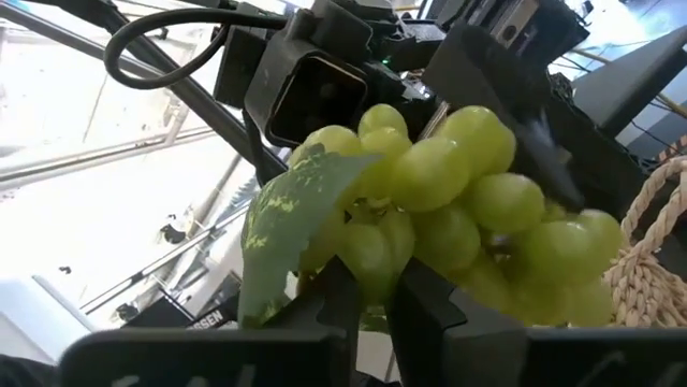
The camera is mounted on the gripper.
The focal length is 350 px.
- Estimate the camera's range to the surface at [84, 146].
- Around 8.6 ft.
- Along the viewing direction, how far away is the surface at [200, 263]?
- Around 17.1 ft.
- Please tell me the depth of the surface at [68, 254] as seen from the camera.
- Around 10.4 ft.
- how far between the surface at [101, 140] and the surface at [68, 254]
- Around 4.0 ft.
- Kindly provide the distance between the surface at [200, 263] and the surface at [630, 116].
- Around 17.6 ft.
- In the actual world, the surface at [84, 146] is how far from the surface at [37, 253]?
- Around 3.6 ft.
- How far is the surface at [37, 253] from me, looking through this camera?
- Around 9.5 ft.
